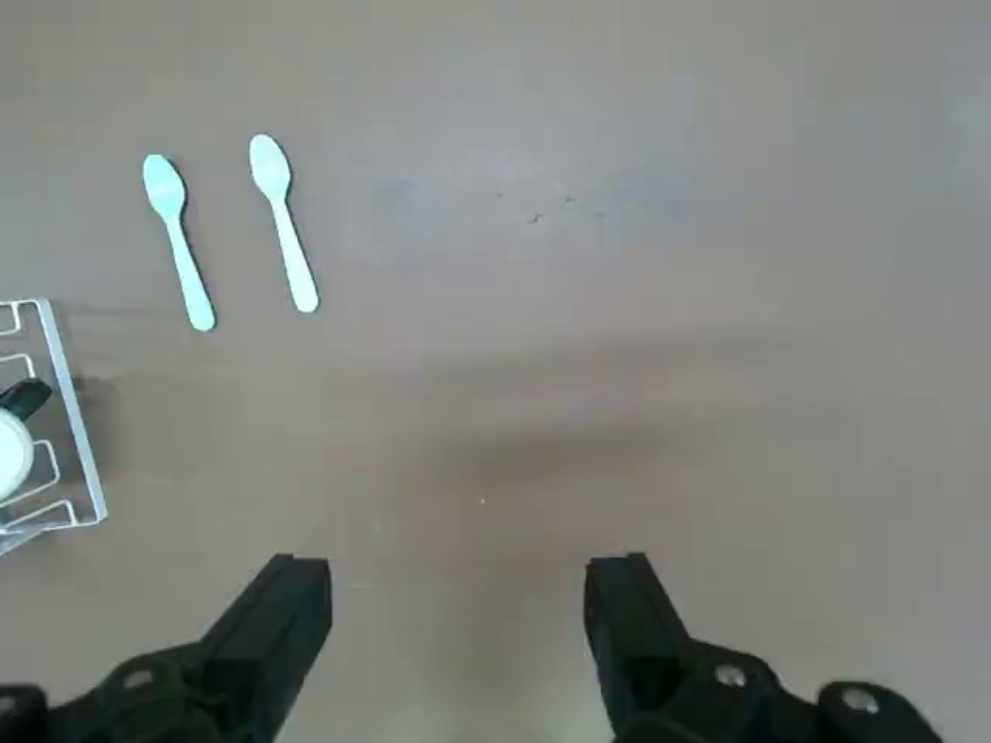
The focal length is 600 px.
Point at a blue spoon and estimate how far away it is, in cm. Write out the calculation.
Pixel: (282, 222)
Edge pixels: (263, 135), (302, 312)
Apparent span = sqrt((302 - 263)^2 + (312 - 135)^2) = 181 px
Real span ≈ 15.8 cm
Depth = focal length * real span / apparent span = 600 * 15.8 / 181 = 52.4 cm
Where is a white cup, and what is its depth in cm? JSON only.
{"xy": [13, 454], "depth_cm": 47.4}
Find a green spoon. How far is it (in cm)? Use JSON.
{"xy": [178, 240], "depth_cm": 54.4}
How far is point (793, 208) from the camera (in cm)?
52.3
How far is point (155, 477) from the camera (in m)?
0.597
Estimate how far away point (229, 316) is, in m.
0.560
